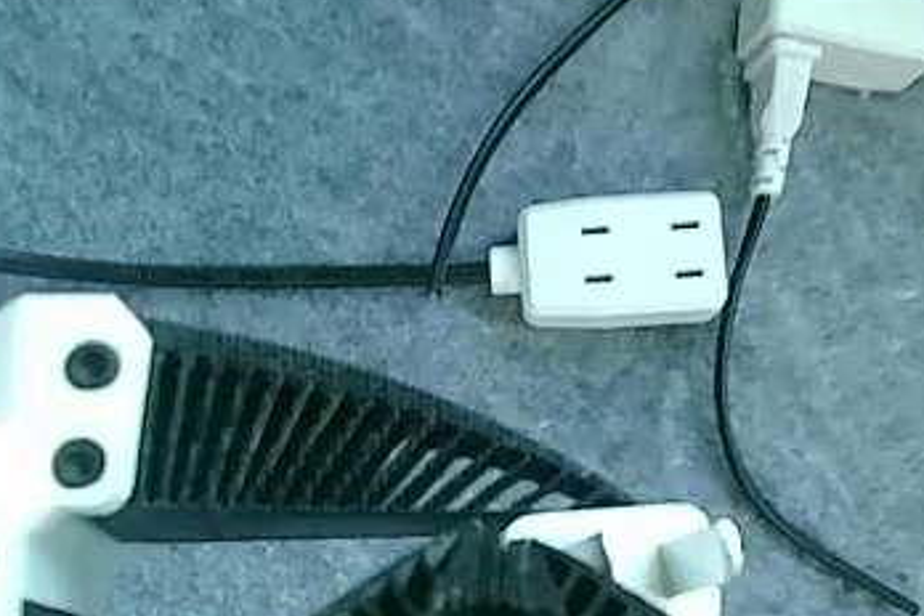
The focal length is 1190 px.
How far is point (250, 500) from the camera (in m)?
0.135
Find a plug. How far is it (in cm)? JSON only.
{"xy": [633, 261], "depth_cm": 28.1}
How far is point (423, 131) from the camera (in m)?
0.298
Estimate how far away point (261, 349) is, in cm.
13.9
